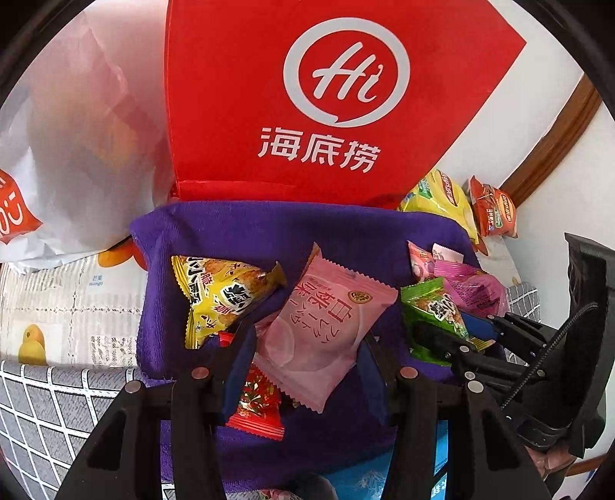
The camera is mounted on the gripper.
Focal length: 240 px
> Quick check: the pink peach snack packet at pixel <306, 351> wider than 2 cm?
yes
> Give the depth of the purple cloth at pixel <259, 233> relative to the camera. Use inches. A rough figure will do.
around 8 in
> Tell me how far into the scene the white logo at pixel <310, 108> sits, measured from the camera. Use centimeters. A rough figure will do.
around 13 cm
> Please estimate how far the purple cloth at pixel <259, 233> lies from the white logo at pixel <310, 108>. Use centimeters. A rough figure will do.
around 11 cm
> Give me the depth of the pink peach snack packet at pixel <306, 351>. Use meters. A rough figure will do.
around 0.10 m
